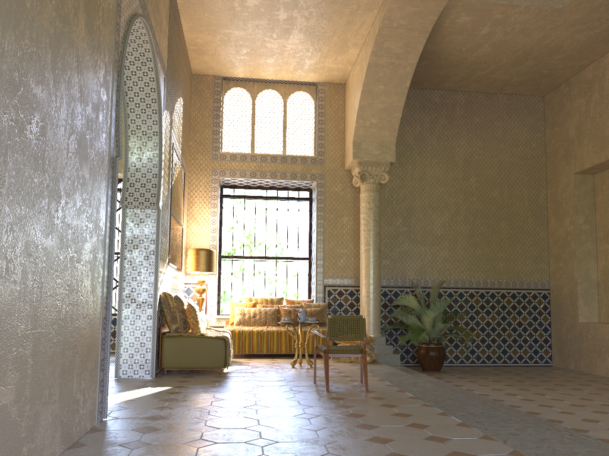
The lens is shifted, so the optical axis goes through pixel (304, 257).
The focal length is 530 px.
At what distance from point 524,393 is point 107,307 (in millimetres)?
8433

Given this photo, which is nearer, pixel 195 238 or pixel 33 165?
pixel 33 165

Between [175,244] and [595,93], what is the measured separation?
1178 centimetres

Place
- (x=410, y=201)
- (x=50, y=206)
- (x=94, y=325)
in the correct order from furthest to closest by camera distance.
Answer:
(x=410, y=201) > (x=94, y=325) > (x=50, y=206)

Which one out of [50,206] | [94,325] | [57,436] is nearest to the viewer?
[50,206]

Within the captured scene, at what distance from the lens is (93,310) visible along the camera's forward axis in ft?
18.4

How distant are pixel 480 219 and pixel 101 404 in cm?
1276

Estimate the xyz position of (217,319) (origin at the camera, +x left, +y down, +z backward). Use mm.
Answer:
(2427, 1740, -14668)

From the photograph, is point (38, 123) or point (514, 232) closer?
point (38, 123)

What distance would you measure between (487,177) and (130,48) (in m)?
11.2

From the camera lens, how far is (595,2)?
37.4 feet

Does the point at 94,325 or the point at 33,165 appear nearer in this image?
the point at 33,165

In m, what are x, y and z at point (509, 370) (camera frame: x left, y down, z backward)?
(-5.67, 3.14, -14.53)

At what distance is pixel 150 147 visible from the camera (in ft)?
32.3

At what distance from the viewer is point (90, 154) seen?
5377 mm

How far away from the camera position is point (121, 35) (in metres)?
6.55

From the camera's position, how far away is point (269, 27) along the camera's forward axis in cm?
1258

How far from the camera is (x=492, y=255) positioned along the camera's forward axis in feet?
51.8

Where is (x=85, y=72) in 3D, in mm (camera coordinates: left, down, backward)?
(2139, -1810, -5154)

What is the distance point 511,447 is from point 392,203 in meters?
11.0

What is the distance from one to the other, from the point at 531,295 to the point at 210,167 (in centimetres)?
1025

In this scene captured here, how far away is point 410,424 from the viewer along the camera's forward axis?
19.8ft

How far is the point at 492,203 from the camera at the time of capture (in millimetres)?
15950
